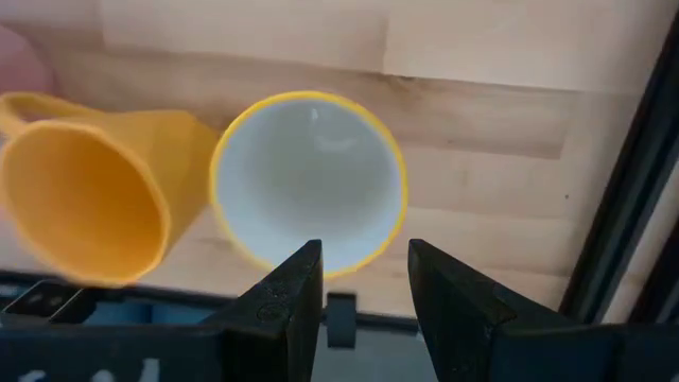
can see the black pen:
false
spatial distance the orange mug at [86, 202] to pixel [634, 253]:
352 mm
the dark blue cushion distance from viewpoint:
no dark blue cushion visible
